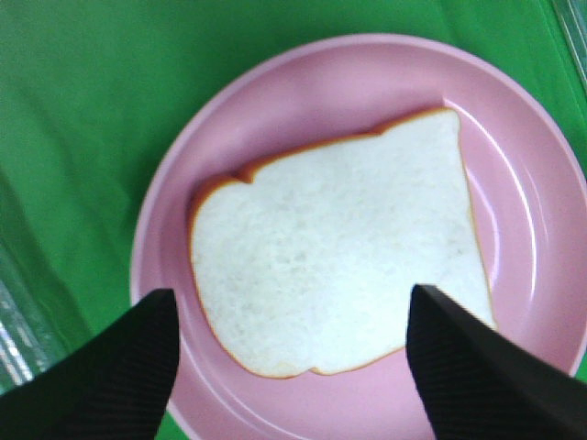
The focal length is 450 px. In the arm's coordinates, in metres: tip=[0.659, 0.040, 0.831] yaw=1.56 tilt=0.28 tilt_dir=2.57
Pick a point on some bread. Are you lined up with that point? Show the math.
Bread: pixel (315, 240)
Where the gripper would land: (262, 251)
Gap right in the image: about 0.023 m
Gap up in the image: about 0.004 m
Image right, in the arm's axes = (cos(yaw), sin(yaw)) = (cos(1.56), sin(1.56)) = (0.011, 1.000)
Image up, in the arm's axes = (-sin(yaw), cos(yaw)) = (-1.000, 0.011)
Move = gap right * image right + gap up * image up = 0.023 * (0.011, 1.000) + 0.004 * (-1.000, 0.011) = (-0.004, 0.023) m
Target = tip + move = (0.659, 0.040) + (-0.004, 0.023) = (0.655, 0.063) m
Length of the move = sqrt((-0.004)^2 + 0.023^2) = 0.023 m
Lined up (within 0.02 m)? 0.023 >= 0.02, so no
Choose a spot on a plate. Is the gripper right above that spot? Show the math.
Plate: pixel (339, 86)
Where the gripper would land: (262, 251)
Gap right in the image: about 0.034 m
Gap up in the image: about 0.071 m
Image right, in the arm's axes = (cos(yaw), sin(yaw)) = (cos(1.56), sin(1.56)) = (0.011, 1.000)
Image up, in the arm's axes = (-sin(yaw), cos(yaw)) = (-1.000, 0.011)
Move = gap right * image right + gap up * image up = 0.034 * (0.011, 1.000) + 0.071 * (-1.000, 0.011) = (-0.071, 0.035) m
Target = tip + move = (0.659, 0.040) + (-0.071, 0.035) = (0.588, 0.075) m
Length of the move = sqrt((-0.071)^2 + 0.035^2) = 0.079 m
Lined up (within 0.02 m)? 0.079 >= 0.02, so no
